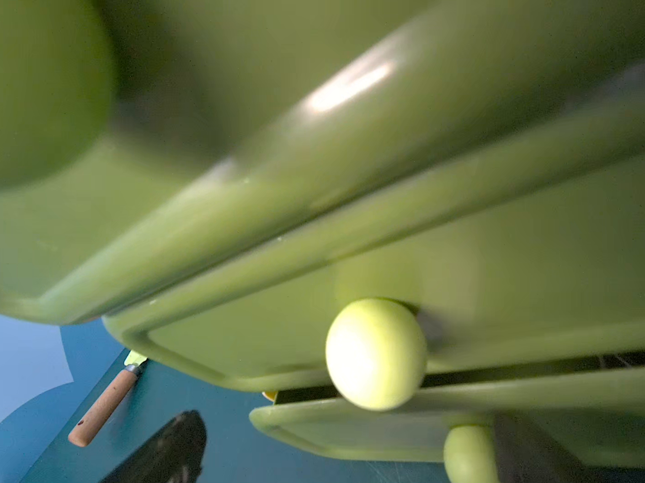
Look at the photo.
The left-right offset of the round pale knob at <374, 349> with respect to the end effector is 0.7cm right.
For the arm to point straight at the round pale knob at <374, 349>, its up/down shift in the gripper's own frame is 4.6cm up.
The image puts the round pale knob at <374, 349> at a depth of 6.2cm.
